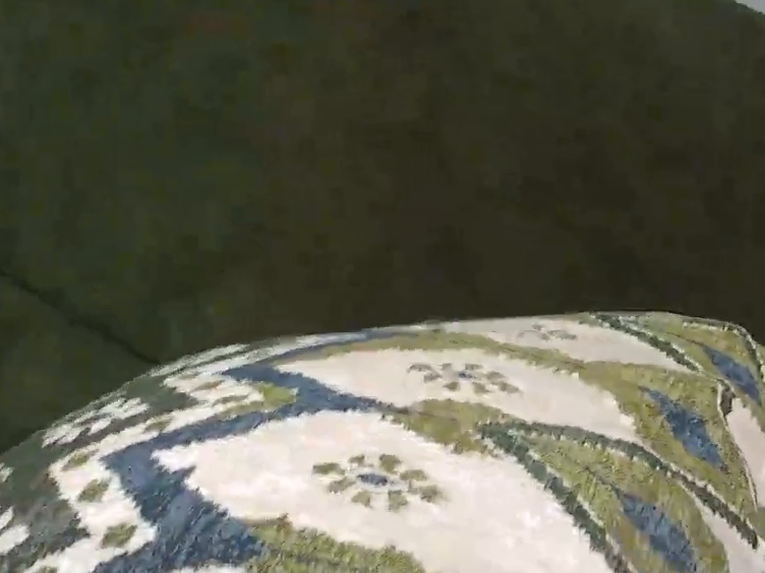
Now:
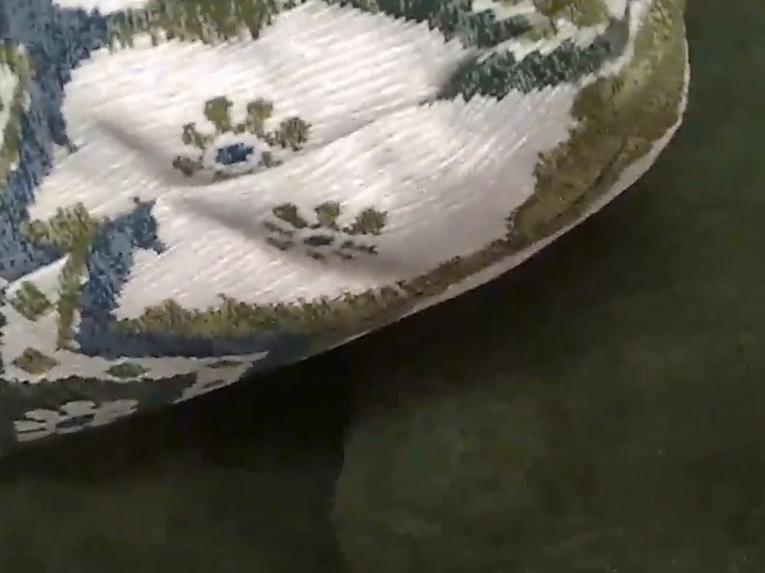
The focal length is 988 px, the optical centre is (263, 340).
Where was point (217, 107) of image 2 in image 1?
out of view
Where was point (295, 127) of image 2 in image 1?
out of view
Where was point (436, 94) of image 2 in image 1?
out of view
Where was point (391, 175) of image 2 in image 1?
out of view
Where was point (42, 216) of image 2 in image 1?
out of view
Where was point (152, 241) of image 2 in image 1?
out of view
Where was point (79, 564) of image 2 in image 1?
out of view
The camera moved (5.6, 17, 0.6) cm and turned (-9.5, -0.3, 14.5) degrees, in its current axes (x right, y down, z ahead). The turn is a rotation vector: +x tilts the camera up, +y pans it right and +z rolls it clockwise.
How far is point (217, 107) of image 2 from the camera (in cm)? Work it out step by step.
Same point in image 1: out of view, so can't triangulate
Depth by eye: about 25.0 cm
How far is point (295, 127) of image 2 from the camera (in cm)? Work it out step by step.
Same point in image 1: out of view, so can't triangulate
Depth by eye: about 24.1 cm
